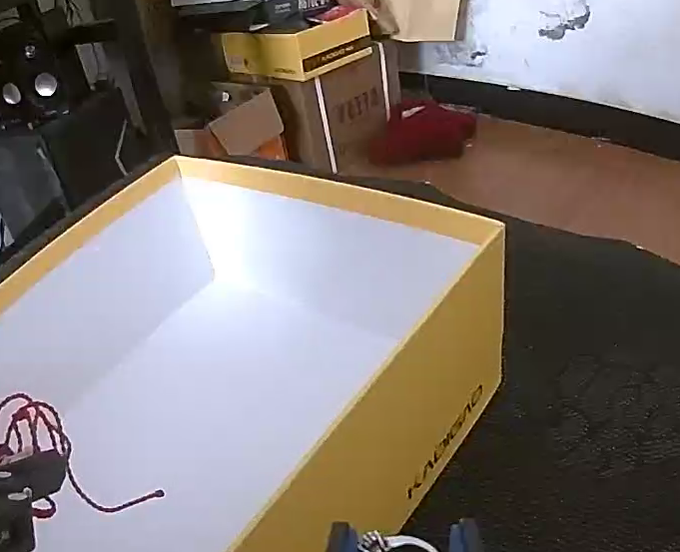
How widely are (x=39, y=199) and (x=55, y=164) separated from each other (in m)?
0.137

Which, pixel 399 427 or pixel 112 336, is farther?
pixel 112 336

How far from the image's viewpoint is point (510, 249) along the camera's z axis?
1.458ft

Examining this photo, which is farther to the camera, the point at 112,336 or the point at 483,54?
the point at 483,54

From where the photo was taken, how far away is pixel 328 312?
1.314 ft

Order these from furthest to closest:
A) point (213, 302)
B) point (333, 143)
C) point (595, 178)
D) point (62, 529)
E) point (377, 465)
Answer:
point (333, 143)
point (595, 178)
point (213, 302)
point (62, 529)
point (377, 465)

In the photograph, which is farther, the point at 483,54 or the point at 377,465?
the point at 483,54

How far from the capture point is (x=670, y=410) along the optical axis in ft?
0.992

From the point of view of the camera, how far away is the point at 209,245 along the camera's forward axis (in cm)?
44.6

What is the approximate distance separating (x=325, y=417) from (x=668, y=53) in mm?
1387

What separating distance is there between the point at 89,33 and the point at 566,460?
109.6 centimetres

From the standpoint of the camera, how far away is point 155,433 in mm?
351

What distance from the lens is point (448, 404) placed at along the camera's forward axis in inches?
10.84

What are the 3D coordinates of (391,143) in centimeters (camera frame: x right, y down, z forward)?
(12.5, -33.9, 152.5)

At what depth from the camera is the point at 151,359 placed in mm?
405

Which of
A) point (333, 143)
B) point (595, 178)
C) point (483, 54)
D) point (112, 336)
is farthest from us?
point (483, 54)

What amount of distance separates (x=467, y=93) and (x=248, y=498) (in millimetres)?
1598

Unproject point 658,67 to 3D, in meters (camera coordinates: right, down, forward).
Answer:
(0.757, -0.553, 1.310)

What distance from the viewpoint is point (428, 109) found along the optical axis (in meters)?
1.545

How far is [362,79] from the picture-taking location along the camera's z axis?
1.484 metres

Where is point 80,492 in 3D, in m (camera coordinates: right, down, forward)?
(-0.157, 0.121, 0.324)

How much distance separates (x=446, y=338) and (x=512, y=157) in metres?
1.350

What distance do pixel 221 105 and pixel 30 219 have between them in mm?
508
